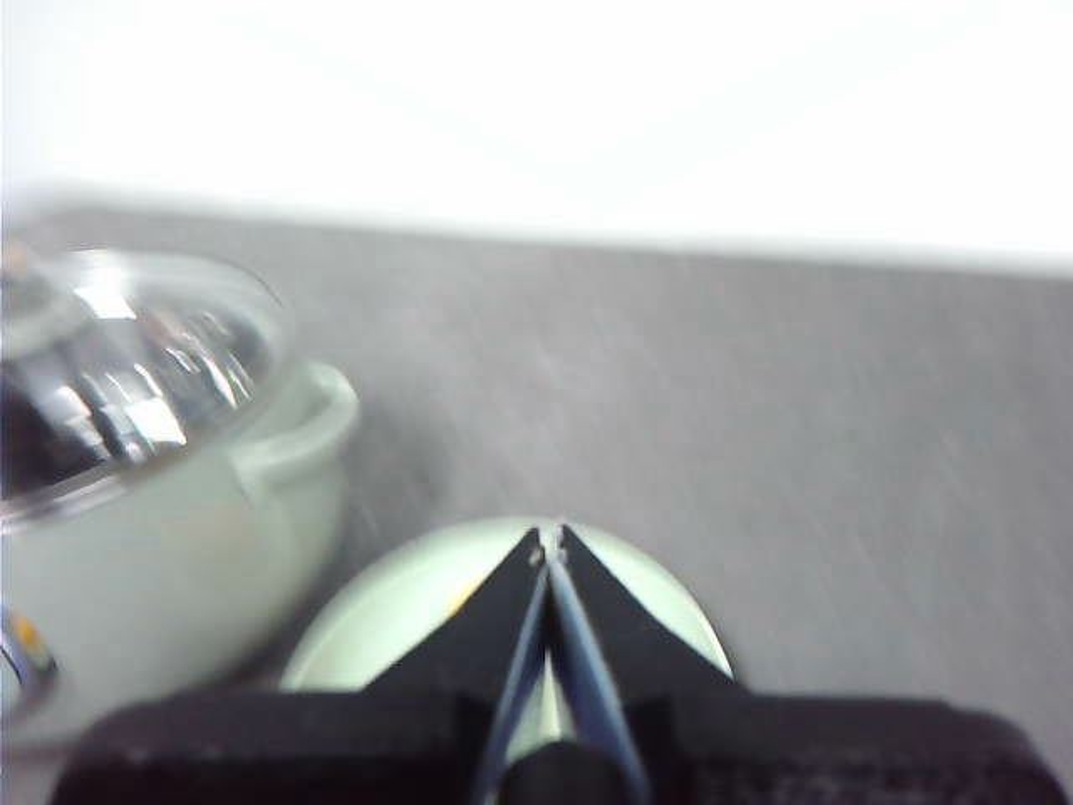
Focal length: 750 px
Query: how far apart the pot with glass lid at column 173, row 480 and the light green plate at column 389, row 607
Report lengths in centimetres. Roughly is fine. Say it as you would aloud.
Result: thirteen centimetres
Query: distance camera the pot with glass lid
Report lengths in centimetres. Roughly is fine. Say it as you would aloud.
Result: thirty-one centimetres
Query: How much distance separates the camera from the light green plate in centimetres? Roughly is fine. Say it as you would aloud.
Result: thirty-nine centimetres
